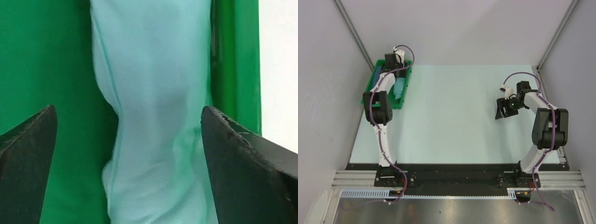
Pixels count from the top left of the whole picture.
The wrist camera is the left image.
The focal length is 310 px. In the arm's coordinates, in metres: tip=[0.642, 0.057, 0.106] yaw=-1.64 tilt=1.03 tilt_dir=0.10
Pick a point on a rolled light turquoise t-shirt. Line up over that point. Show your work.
Rolled light turquoise t-shirt: at (154, 43)
Where the gripper would land: (141, 114)
Error right in the image ≈ 0.009 m
Error up in the image ≈ 0.039 m
Image right, in the arm's axes = (cos(yaw), sin(yaw)) = (cos(-1.64), sin(-1.64)) = (-0.069, -0.998)
Image up, in the arm's axes = (-sin(yaw), cos(yaw)) = (0.998, -0.069)
Move = error right · image right + error up · image up = 0.009 · (-0.069, -0.998) + 0.039 · (0.998, -0.069) = (0.038, -0.012) m
Target = tip + move = (0.642, 0.057) + (0.038, -0.012) = (0.680, 0.045) m
Distance to move = √(0.038² + (-0.012)²) = 0.040 m
Lined up to begin with (within 0.02 m)? 0.040 ≥ 0.02, so no
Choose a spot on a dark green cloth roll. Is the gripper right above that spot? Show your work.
Dark green cloth roll: at (25, 27)
Where the gripper would land: (141, 114)
Error right in the image ≈ -0.071 m
Error up in the image ≈ 0.054 m
Image right, in the arm's axes = (cos(yaw), sin(yaw)) = (cos(-1.64), sin(-1.64)) = (-0.069, -0.998)
Image up, in the arm's axes = (-sin(yaw), cos(yaw)) = (0.998, -0.069)
Move = error right · image right + error up · image up = -0.071 · (-0.069, -0.998) + 0.054 · (0.998, -0.069) = (0.059, 0.067) m
Target = tip + move = (0.642, 0.057) + (0.059, 0.067) = (0.701, 0.124) m
Distance to move = √(0.059² + 0.067²) = 0.089 m
Lined up (within 0.02 m)? 0.089 ≥ 0.02, so no
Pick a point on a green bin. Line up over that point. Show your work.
Green bin: at (244, 2)
Where the gripper would land: (141, 114)
Error right in the image ≈ 0.059 m
Error up in the image ≈ 0.061 m
Image right, in the arm's axes = (cos(yaw), sin(yaw)) = (cos(-1.64), sin(-1.64)) = (-0.069, -0.998)
Image up, in the arm's axes = (-sin(yaw), cos(yaw)) = (0.998, -0.069)
Move = error right · image right + error up · image up = 0.059 · (-0.069, -0.998) + 0.061 · (0.998, -0.069) = (0.057, -0.063) m
Target = tip + move = (0.642, 0.057) + (0.057, -0.063) = (0.699, -0.006) m
Distance to move = √(0.057² + (-0.063)²) = 0.085 m
Lined up to begin with (within 0.02 m)? 0.085 ≥ 0.02, so no
